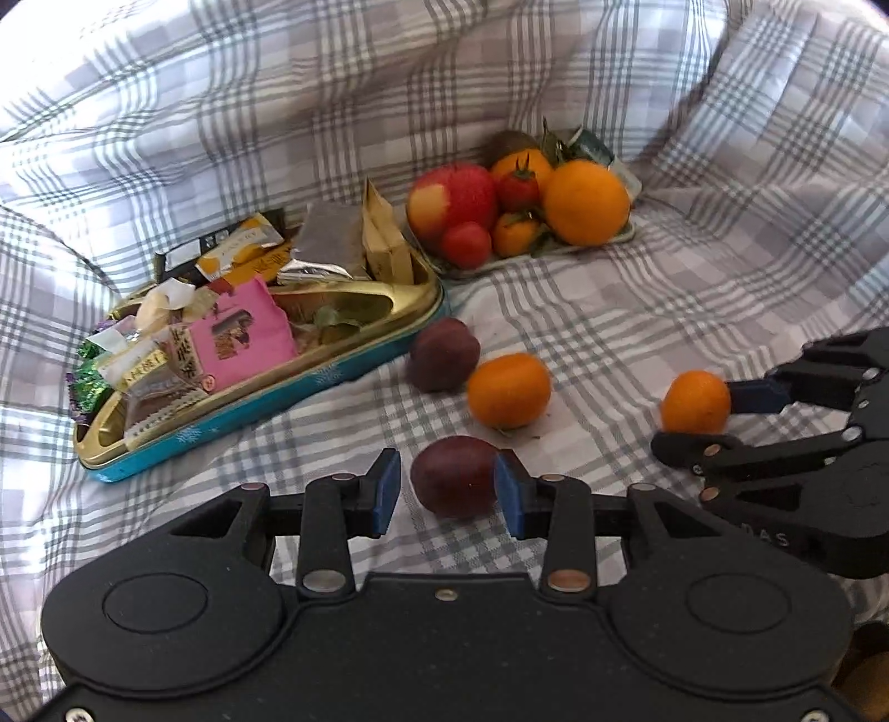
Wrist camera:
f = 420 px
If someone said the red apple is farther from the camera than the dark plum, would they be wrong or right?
right
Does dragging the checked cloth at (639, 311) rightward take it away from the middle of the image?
yes
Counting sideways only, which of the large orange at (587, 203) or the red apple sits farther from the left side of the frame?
the large orange
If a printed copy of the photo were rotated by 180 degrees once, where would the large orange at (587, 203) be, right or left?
left
